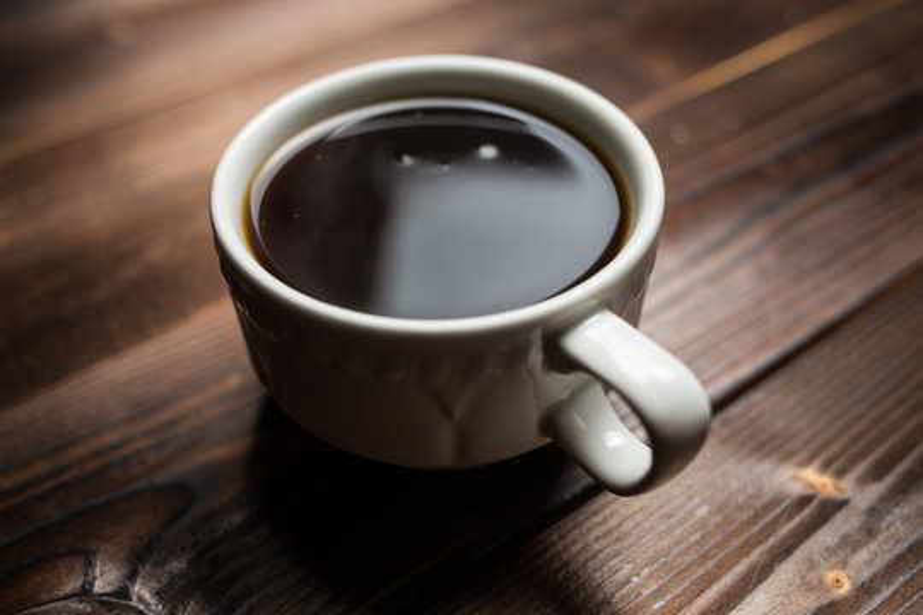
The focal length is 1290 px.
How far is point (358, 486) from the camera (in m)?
0.275
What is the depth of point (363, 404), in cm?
24.5
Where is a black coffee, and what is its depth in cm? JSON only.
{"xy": [433, 209], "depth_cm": 27.7}
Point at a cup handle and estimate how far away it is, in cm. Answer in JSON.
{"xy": [641, 393], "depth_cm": 22.4}
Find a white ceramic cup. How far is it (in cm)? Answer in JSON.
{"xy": [477, 354], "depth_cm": 23.3}
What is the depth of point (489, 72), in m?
0.298
